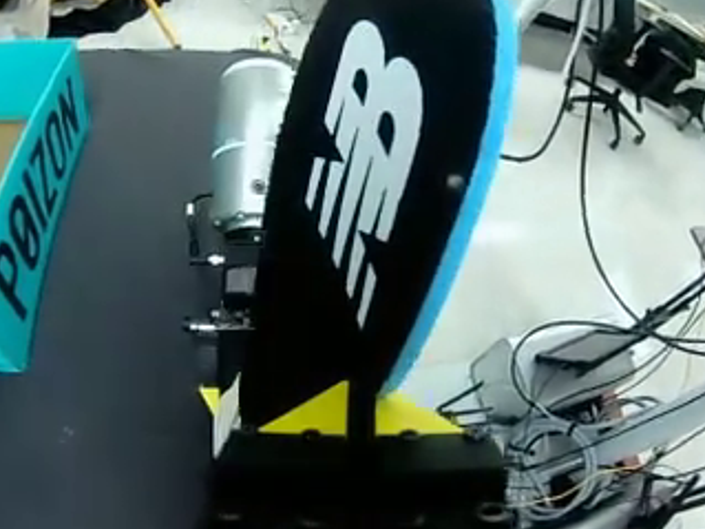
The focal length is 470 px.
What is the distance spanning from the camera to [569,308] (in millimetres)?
1731

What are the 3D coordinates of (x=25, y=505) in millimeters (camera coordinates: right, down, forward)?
(-326, 253, 337)

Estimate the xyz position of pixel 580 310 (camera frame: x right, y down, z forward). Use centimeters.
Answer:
(92.6, 20.5, 174.1)

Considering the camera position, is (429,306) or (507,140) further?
(507,140)

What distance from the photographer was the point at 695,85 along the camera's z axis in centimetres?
279.7

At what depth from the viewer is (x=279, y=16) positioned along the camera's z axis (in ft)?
7.959

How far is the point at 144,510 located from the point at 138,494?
17 millimetres

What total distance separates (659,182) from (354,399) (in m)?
3.227

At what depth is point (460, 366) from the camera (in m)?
1.325

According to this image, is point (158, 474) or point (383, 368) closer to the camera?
point (383, 368)

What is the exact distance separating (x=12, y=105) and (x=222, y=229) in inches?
17.56

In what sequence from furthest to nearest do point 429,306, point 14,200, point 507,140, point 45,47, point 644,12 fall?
point 644,12 > point 507,140 > point 45,47 > point 14,200 > point 429,306

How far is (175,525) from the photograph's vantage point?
0.382m

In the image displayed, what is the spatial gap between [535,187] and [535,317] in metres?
0.762

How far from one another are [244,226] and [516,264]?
5.038 feet

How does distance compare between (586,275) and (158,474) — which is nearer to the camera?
(158,474)

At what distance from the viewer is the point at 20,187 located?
394 millimetres

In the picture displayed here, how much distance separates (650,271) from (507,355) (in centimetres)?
145.3

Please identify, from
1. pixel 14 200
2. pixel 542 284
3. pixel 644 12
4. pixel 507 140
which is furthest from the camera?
pixel 644 12

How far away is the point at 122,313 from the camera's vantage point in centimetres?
48.7

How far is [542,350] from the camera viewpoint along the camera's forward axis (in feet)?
3.715

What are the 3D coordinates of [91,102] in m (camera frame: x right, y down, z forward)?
(-0.432, -0.256, 0.648)

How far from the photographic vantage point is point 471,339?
4.992ft
